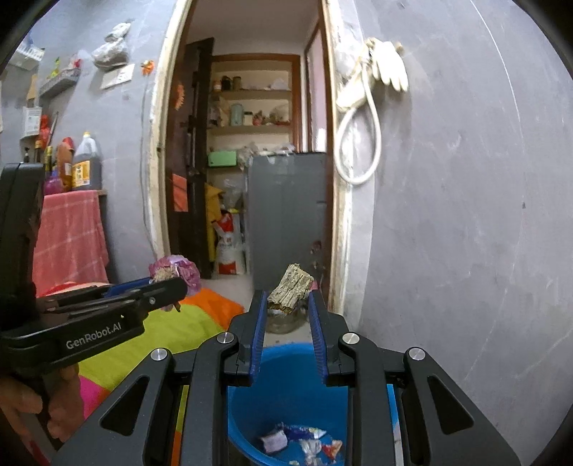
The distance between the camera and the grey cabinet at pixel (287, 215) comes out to 45.6 inches.
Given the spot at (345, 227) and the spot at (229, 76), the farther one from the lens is the spot at (229, 76).
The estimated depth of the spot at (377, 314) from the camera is 30.6 inches.
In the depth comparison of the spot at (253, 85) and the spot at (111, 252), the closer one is the spot at (111, 252).
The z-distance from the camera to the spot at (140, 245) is 28.3 inches.
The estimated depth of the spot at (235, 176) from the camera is 70.5 inches.
